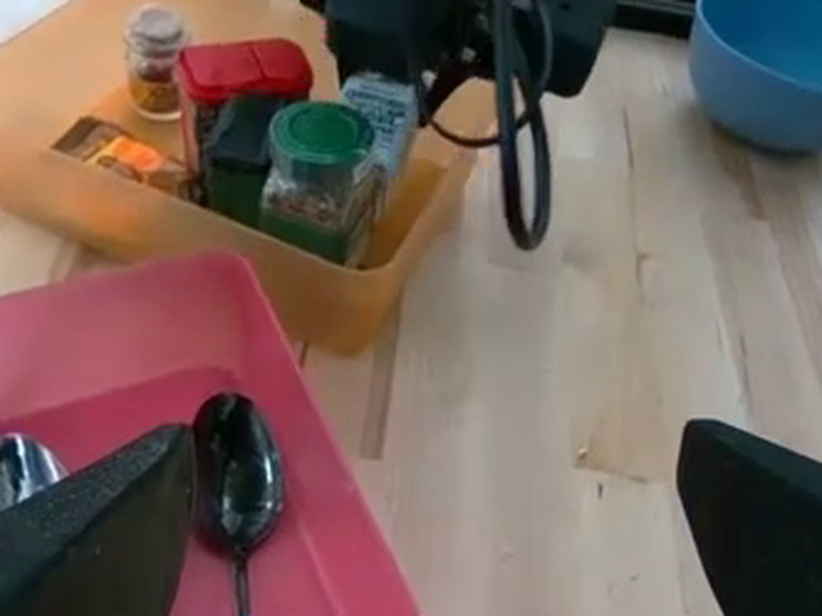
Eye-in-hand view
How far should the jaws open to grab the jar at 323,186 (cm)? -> 5 centimeters
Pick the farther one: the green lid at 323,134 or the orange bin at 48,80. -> the orange bin
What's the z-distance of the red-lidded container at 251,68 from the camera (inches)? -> 16 inches
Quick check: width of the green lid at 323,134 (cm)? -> 4 centimeters
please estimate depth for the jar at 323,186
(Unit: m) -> 0.33 meters
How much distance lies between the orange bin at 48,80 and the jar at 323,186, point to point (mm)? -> 231 millimeters
